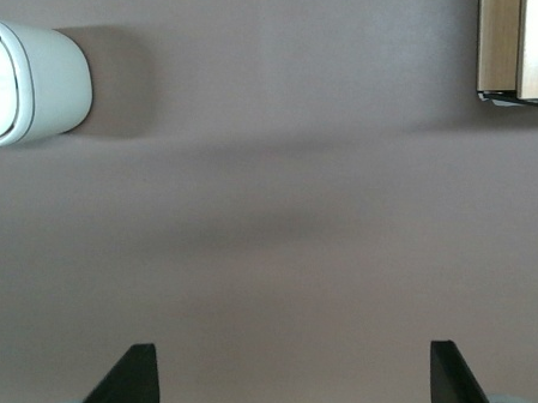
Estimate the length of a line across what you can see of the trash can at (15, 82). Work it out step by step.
True span ≈ 11.7 cm
Opposite edges: (15, 24), (15, 142)
Span in the image = 142 - 24 = 118 px
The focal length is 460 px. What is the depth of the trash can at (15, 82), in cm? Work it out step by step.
Depth = focal length · true span / span in the image = 460 · 11.7 / 118 = 45.6 cm
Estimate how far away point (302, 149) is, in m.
0.58
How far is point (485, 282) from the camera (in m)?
0.60
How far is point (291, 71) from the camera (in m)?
0.56
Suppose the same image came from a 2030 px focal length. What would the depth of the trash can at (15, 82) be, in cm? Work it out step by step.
Depth = focal length · true span / span in the image = 2030 · 11.7 / 118 = 201.3 cm
